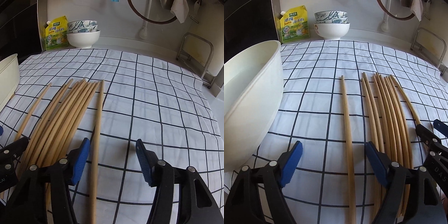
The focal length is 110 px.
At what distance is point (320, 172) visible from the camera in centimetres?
10.2

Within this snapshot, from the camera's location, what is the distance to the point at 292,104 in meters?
0.156

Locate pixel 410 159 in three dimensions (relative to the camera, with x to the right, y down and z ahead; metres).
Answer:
(0.100, 0.062, 0.105)

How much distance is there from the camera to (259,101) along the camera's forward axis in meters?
0.084

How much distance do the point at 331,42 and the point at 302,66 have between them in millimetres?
150

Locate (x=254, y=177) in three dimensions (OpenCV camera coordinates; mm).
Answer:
(-63, 50, 51)

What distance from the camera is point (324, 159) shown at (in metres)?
0.111

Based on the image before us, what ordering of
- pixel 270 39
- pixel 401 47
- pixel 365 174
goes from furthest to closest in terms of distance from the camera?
pixel 401 47, pixel 270 39, pixel 365 174

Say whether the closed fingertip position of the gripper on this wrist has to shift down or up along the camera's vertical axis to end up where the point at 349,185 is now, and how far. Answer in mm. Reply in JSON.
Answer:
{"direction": "down", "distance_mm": 39}

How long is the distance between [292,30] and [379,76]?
42.0cm

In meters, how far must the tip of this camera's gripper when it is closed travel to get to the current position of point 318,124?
0.032

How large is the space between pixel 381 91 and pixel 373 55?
16.6cm

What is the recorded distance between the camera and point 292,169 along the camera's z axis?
0.076 metres

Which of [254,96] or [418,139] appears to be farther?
[418,139]

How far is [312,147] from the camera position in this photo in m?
0.119

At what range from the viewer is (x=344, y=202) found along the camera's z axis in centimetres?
8.1

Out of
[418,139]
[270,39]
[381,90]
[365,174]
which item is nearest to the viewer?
[365,174]

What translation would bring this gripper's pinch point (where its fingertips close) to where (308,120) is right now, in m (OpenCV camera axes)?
(-0.035, -0.028, 0.011)

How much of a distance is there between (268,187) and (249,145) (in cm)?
7.0

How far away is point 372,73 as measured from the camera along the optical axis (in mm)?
207

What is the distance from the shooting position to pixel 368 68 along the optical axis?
21.7 cm

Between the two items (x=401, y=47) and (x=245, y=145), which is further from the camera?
(x=401, y=47)

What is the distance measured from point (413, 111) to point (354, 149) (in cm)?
12.8

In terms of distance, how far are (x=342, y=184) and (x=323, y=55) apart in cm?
28.1

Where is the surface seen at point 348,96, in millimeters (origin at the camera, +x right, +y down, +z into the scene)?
(20, -25, 167)

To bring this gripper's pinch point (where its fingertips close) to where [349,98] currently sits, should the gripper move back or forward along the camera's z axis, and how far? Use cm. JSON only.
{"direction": "forward", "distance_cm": 3.5}

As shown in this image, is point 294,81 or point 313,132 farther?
point 294,81
